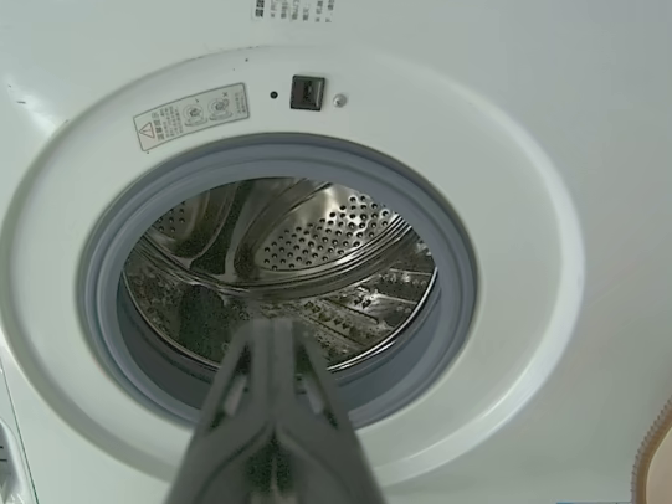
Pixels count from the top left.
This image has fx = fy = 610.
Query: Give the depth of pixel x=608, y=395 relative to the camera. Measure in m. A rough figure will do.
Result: 0.60 m from the camera.
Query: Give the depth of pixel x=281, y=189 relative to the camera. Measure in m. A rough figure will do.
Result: 0.88 m from the camera.
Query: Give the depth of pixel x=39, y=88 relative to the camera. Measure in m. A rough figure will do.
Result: 0.38 m from the camera.
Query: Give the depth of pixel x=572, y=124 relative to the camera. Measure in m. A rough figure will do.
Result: 0.44 m from the camera.
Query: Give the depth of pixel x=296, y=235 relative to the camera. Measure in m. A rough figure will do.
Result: 0.92 m from the camera.
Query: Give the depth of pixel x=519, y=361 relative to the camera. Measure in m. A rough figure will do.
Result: 0.59 m from the camera.
